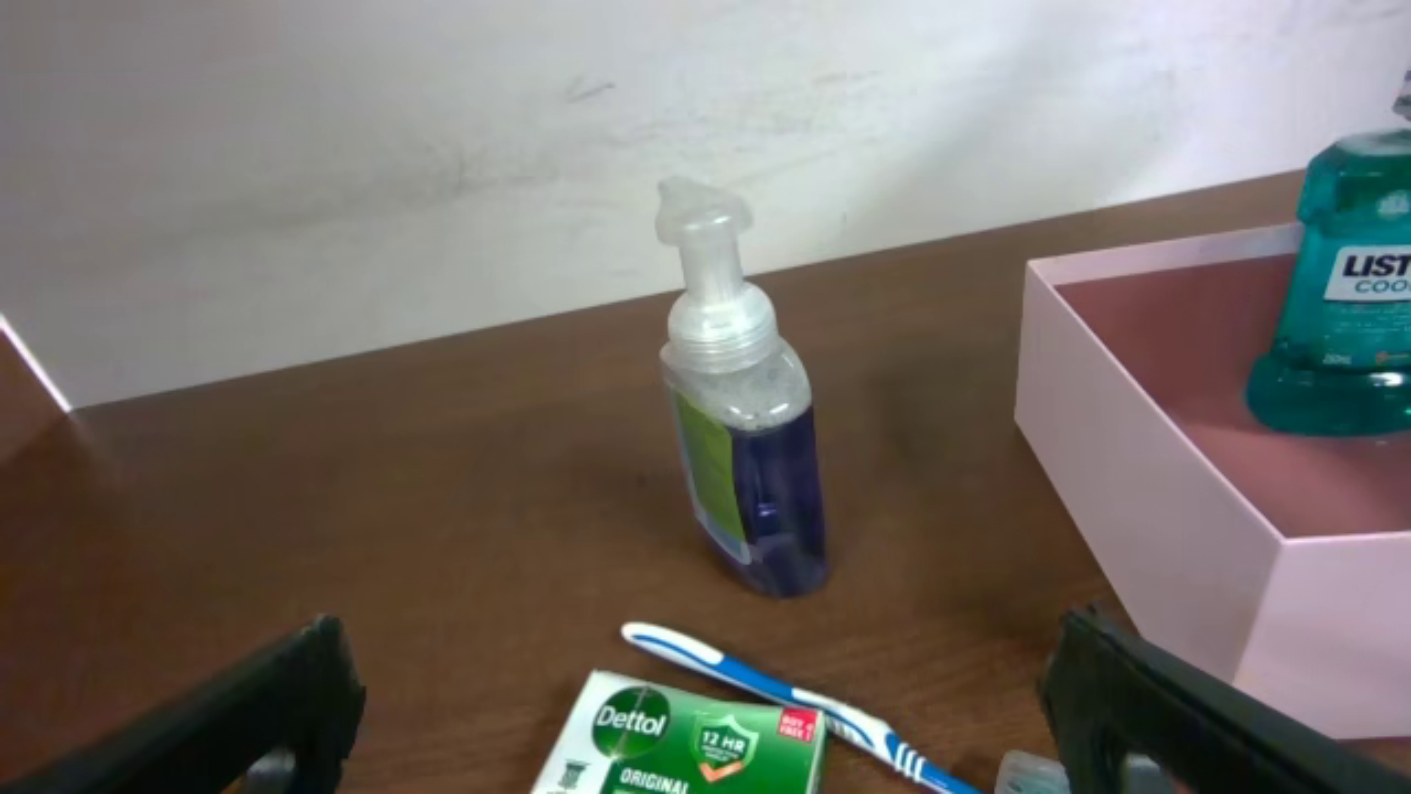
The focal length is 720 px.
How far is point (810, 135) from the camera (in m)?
0.569
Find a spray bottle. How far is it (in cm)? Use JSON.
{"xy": [733, 367], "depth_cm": 25.6}
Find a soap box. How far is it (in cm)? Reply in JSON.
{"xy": [658, 739], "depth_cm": 23.4}
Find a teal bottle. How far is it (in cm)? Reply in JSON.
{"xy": [1330, 382], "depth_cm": 32.0}
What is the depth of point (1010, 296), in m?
0.516
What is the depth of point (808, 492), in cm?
29.1
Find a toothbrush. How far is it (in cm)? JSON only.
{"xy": [658, 640], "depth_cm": 29.6}
